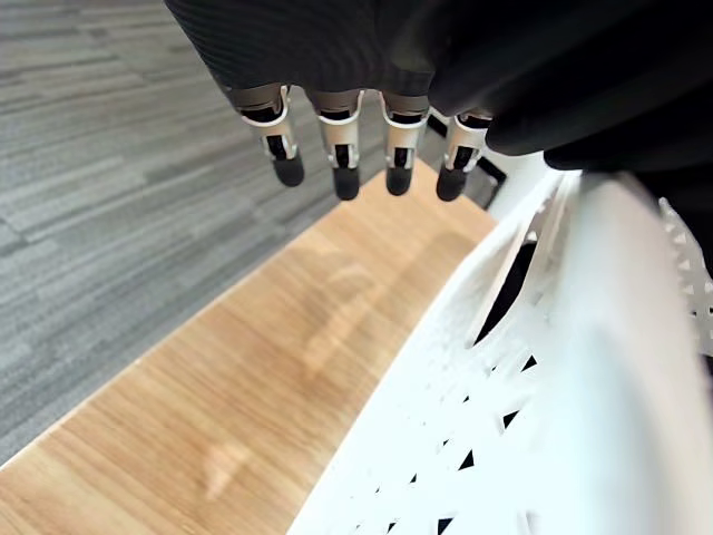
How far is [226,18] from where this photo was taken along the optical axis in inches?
2.27

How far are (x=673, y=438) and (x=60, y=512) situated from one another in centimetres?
16.3

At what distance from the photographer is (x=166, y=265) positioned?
1.989ft

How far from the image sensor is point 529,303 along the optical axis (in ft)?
0.26

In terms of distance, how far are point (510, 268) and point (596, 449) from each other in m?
0.10

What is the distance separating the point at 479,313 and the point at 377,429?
76 mm

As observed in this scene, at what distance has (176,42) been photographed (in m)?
0.96

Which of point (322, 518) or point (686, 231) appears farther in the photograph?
point (322, 518)

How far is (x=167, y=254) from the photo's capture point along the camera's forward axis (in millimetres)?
619

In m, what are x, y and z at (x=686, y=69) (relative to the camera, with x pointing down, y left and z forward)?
(-0.031, -0.048, 0.049)

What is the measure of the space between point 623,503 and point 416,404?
0.09 metres

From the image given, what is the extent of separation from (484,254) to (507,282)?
2.81 inches

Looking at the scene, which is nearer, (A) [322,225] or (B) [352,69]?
(B) [352,69]

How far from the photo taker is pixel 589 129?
2.42 inches

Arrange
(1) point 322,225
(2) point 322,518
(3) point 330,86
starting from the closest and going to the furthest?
1. (3) point 330,86
2. (2) point 322,518
3. (1) point 322,225

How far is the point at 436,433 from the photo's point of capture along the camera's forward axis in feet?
0.28

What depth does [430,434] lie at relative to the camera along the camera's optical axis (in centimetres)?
8.8

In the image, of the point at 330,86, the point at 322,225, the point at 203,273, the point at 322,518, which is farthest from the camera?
the point at 203,273

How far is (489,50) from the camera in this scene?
54mm

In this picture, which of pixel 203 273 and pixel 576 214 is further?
pixel 203 273

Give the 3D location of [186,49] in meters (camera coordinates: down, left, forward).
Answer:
(-0.650, 0.507, 0.960)

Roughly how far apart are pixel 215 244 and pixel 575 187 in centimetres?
69.2

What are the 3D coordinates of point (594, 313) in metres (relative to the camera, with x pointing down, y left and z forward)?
(0.006, -0.037, 0.054)
